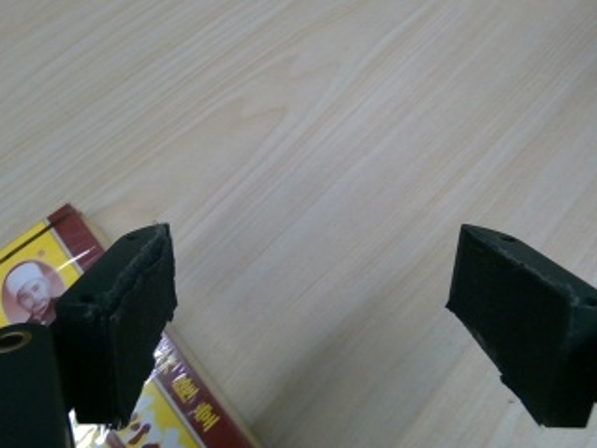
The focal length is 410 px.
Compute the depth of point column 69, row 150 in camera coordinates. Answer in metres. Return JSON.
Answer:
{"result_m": 0.20}
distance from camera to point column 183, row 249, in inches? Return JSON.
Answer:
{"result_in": 7}
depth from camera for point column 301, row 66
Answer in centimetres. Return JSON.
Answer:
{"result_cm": 22}
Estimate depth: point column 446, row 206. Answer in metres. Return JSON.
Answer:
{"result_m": 0.18}
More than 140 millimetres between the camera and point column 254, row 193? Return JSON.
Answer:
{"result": true}
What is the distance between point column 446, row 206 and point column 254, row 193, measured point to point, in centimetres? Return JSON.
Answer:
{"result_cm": 8}
